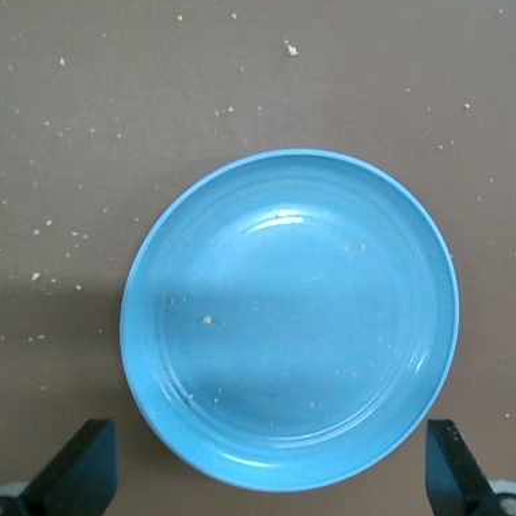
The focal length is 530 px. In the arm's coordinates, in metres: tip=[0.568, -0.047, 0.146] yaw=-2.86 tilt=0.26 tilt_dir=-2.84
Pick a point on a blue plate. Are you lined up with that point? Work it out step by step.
Blue plate: pixel (289, 319)
Going straight down, the gripper lands at: (223, 318)
Gap right in the picture: about 0.040 m
Gap up in the picture: about -0.004 m
Picture right, in the arm's axes = (cos(yaw), sin(yaw)) = (cos(-2.86), sin(-2.86)) = (-0.961, -0.278)
Picture up, in the arm's axes = (-sin(yaw), cos(yaw)) = (0.278, -0.961)
Move = gap right * picture right + gap up * picture up = 0.040 * (-0.961, -0.278) + (-0.004) * (0.278, -0.961) = (-0.040, -0.007) m
New position = tip + move = (0.568, -0.047) + (-0.040, -0.007) = (0.528, -0.054) m
Length of the move = sqrt((-0.040)^2 + (-0.007)^2) = 0.041 m
Lined up (within 0.02 m)? 0.041 >= 0.02, so no
